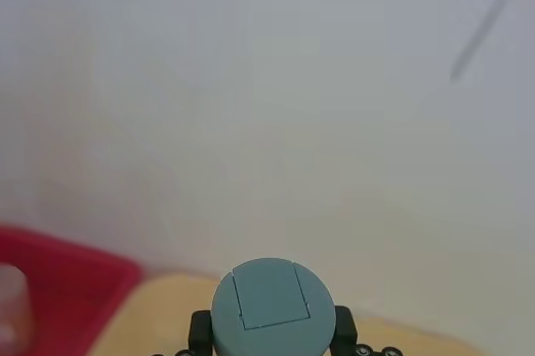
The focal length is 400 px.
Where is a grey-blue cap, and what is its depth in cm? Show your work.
Position in the image: (270, 317)
Endpoints: (212, 323), (334, 323)
Apparent size = 334 - 212 = 122 px
Physical size ≈ 4.9 cm
Depth = focal length * physical size / apparent size = 400 * 4.9 / 122 = 16.1 cm
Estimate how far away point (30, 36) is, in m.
0.31
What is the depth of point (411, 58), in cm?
25.9
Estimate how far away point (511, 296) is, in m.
0.34
